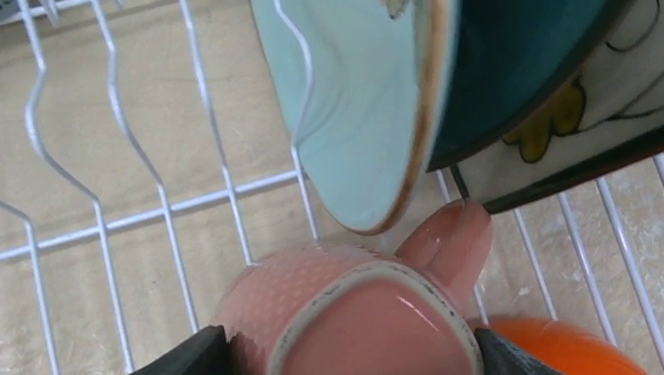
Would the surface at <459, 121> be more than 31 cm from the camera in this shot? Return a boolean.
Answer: false
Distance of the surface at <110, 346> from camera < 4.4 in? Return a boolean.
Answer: false
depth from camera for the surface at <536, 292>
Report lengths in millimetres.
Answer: approximately 246 mm
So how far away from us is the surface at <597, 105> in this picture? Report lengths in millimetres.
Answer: approximately 158 mm
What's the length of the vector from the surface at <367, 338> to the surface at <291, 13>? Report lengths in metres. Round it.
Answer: approximately 0.13 m
